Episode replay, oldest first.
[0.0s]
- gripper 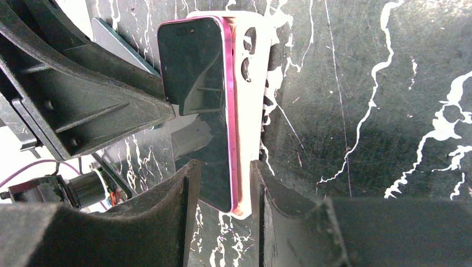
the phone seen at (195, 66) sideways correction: Left by 2.0 centimeters.
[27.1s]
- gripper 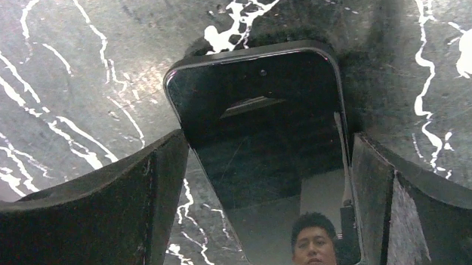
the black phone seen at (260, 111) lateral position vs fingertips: Left by 0.3 centimeters.
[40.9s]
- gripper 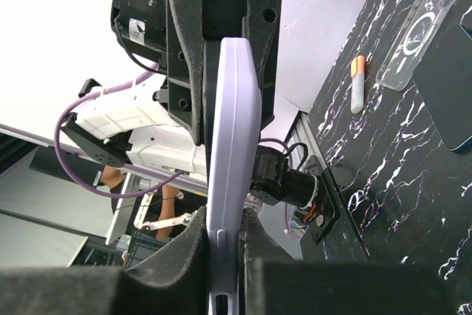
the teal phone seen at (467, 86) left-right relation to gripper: Right.
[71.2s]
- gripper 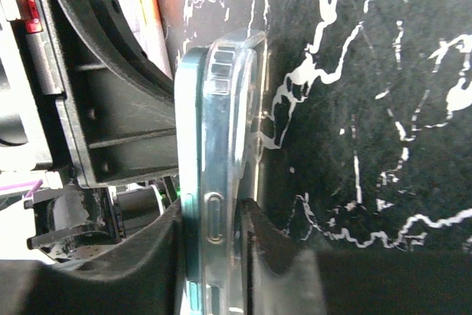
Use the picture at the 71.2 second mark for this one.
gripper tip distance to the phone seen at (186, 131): 4.7 centimeters.
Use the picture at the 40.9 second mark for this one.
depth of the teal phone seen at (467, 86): 29.6 centimeters.
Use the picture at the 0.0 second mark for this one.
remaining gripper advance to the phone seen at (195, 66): 6.1 centimeters.
